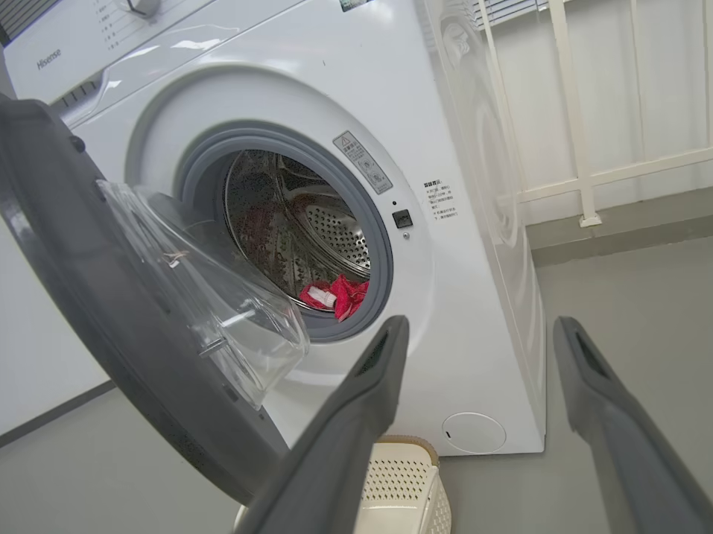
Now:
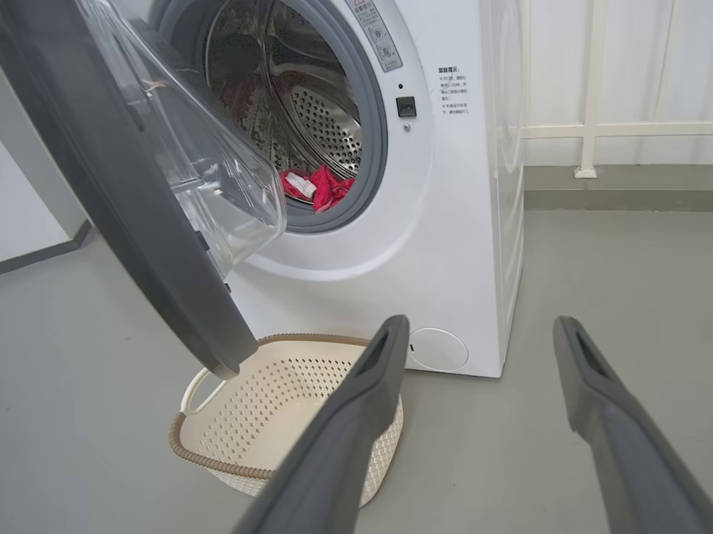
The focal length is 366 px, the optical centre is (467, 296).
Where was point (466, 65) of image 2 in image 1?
[447, 176]
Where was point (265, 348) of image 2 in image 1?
hidden
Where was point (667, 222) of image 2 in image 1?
[683, 252]
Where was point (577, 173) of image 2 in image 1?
[582, 223]
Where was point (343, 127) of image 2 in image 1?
[355, 231]
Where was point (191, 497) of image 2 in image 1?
out of view
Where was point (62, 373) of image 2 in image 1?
[125, 505]
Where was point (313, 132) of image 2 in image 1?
[329, 241]
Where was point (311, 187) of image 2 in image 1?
[332, 297]
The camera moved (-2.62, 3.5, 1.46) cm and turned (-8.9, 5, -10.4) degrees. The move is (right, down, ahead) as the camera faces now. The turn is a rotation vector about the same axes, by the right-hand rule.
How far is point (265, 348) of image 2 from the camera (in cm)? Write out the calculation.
In image 1: hidden, so can't triangulate
Depth by eye ~ 63.4 cm
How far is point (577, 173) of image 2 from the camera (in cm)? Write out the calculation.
In image 1: (582, 223)
Lens distortion: small
With the camera's turn undone = (582, 223) rotated by (8.9, -5, 10.4) degrees = (568, 184)
Parallax in y = 184 - 173 = 11 px
Pixels from centre = 184 - 296 = -112 px
Depth = (focal length * move down - pixels from centre * move ahead) / parallax = (366 * 3.5 - (-112) * 1.46) / 11 = (1281 - (-163.52)) / 11 = 1444.52 / 11 = 131.3 cm
